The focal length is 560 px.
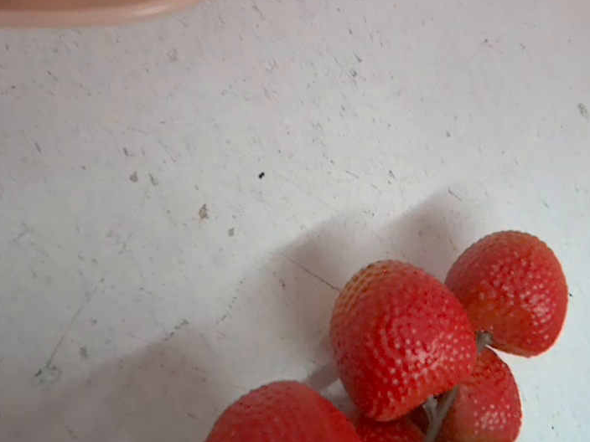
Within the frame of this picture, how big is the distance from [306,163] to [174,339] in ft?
0.219

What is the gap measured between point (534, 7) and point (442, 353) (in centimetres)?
19.1

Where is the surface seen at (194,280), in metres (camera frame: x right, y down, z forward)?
(-0.027, 0.016, 0.162)

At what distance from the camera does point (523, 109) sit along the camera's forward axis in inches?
9.48

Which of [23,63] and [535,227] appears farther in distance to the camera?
[535,227]

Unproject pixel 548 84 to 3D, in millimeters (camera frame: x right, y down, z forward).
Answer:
(119, -60, 253)

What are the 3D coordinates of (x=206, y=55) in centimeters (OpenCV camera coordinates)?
(-2.5, -4.7, 17.8)

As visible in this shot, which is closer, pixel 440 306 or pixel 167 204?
pixel 440 306

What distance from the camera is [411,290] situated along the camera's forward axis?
5.65 inches

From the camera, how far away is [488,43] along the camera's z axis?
0.783 feet

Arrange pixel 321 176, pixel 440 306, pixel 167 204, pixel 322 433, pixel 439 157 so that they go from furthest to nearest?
pixel 439 157 > pixel 321 176 > pixel 167 204 > pixel 440 306 > pixel 322 433

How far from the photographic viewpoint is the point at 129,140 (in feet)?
0.533

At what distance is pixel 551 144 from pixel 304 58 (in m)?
0.125

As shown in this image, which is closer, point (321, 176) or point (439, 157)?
point (321, 176)

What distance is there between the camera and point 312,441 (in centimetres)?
11.5

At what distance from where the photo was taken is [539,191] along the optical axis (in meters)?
0.235

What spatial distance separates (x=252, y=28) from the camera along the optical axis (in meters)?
0.187

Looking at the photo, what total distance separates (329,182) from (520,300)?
0.071 meters

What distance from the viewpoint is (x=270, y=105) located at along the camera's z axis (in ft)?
0.604

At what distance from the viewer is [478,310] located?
6.42 inches

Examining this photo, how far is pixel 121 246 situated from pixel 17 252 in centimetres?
2.3

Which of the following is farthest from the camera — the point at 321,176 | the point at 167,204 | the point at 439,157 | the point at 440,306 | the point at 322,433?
the point at 439,157
